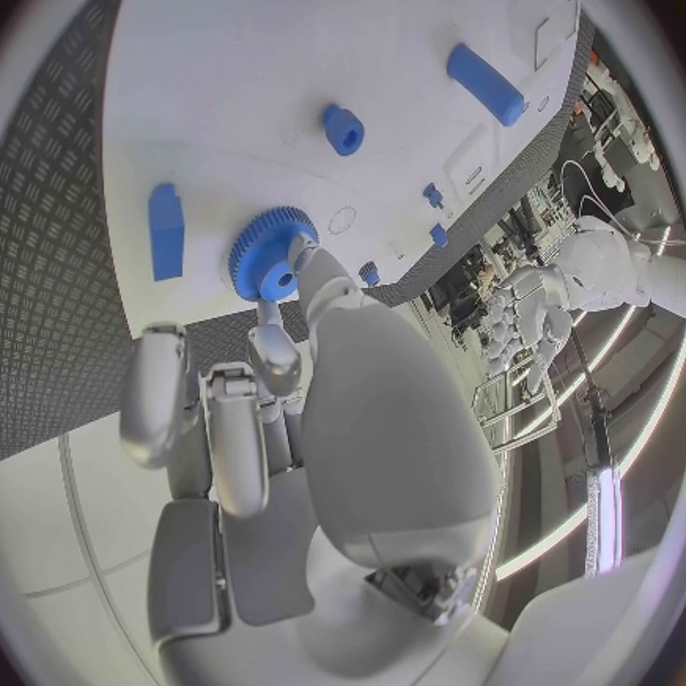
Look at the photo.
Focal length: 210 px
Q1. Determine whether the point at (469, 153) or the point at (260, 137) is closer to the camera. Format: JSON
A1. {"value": "point at (260, 137)"}

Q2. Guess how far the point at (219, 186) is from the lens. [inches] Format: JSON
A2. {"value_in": 3.1}

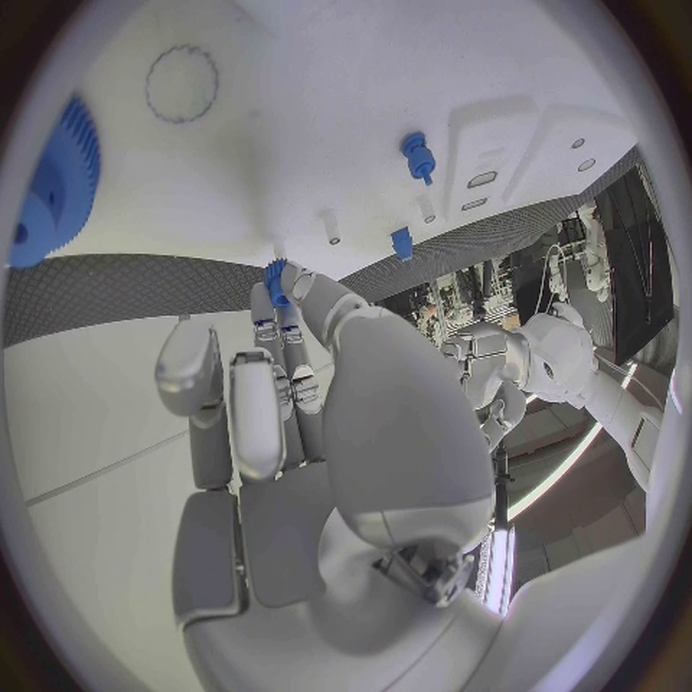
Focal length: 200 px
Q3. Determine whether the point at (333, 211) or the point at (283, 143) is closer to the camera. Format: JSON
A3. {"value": "point at (283, 143)"}

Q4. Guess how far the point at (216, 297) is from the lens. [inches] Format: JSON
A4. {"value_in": 9.0}

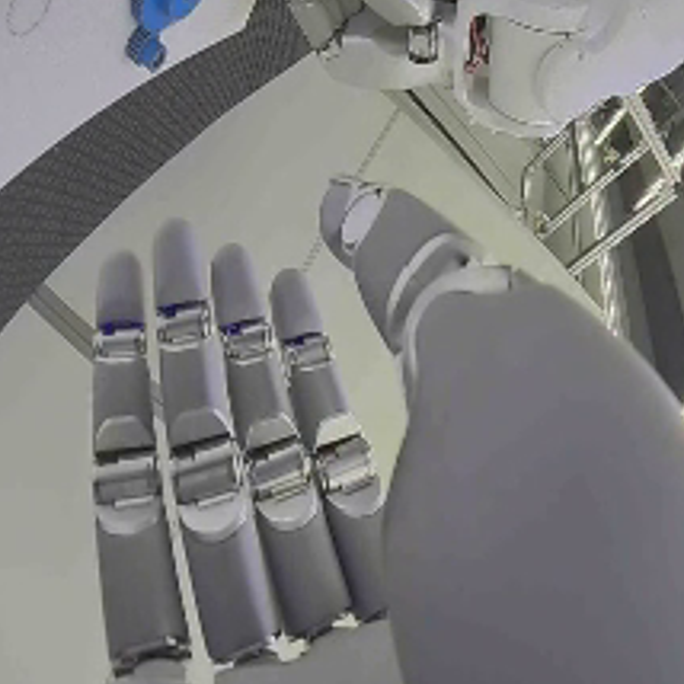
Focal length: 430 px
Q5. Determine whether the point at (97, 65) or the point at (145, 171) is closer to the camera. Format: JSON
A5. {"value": "point at (97, 65)"}

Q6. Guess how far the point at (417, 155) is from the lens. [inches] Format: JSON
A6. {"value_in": 54.0}

